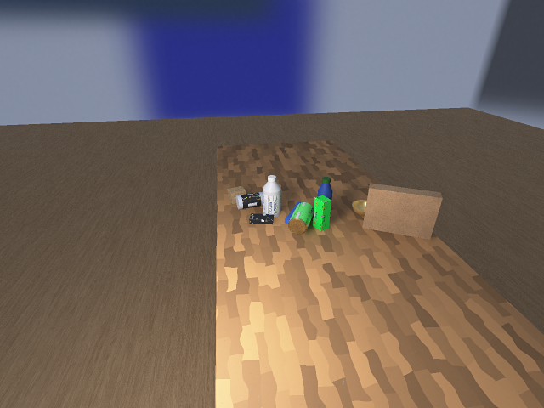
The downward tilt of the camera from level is 29 deg.
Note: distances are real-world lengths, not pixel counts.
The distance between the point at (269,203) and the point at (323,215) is 0.206m.
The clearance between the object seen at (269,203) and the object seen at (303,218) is 0.059m.
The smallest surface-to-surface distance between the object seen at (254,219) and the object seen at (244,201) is 0.052m.
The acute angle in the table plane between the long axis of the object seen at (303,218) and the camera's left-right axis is 71 deg.
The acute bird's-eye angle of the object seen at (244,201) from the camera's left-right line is 18 deg.
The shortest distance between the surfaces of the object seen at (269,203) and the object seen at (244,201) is 0.013m.
